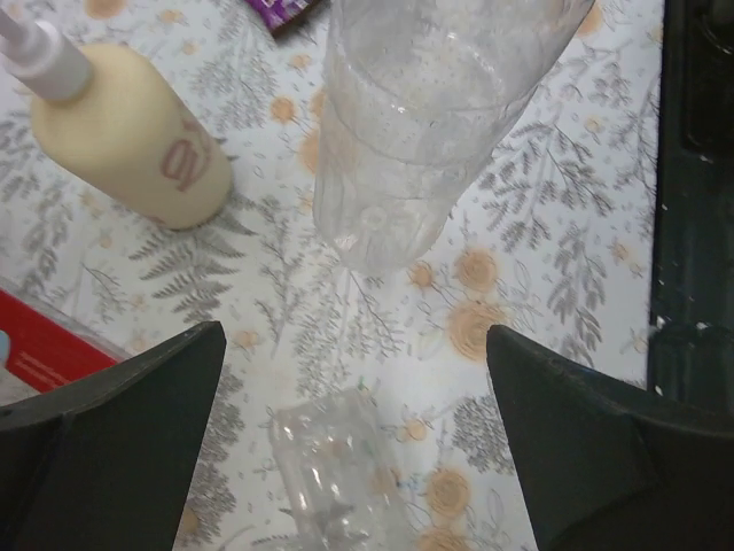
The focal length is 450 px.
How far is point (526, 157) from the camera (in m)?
0.327
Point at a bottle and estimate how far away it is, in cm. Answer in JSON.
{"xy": [110, 121], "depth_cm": 23.1}
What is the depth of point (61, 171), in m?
0.369
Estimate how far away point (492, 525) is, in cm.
27.7
